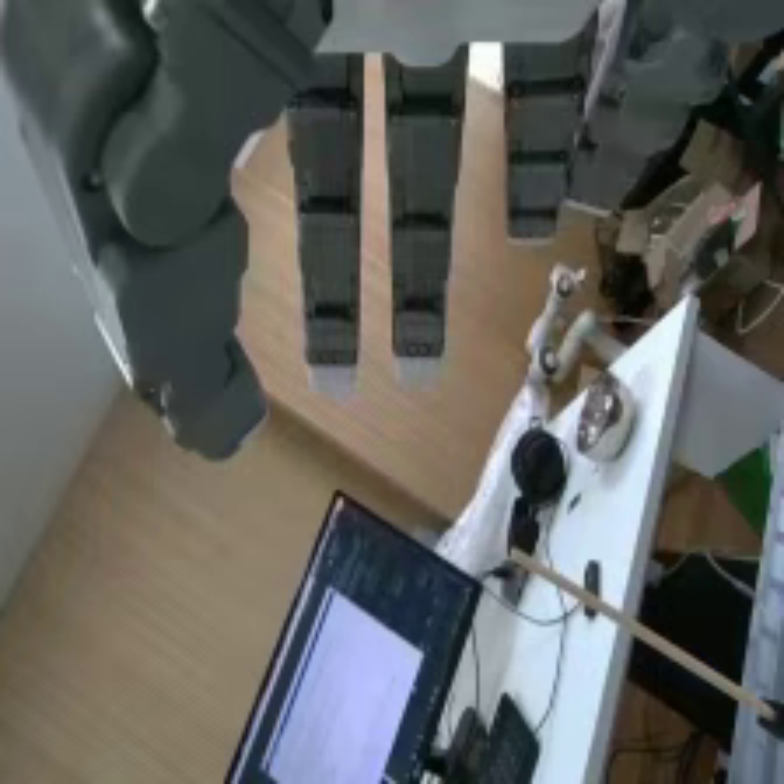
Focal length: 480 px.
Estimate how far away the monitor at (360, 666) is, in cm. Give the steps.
True size ≈ 32.7 cm
Edges: (280, 636), (444, 698)
Size in the image = √((444 − 280)² + (698 − 636)²) = 175 px
Distance from the camera = focal length × true size / size in the image = 480 × 32.7 / 175 = 89.7 cm
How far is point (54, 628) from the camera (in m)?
2.425
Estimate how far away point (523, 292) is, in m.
3.042
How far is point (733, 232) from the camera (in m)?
1.847
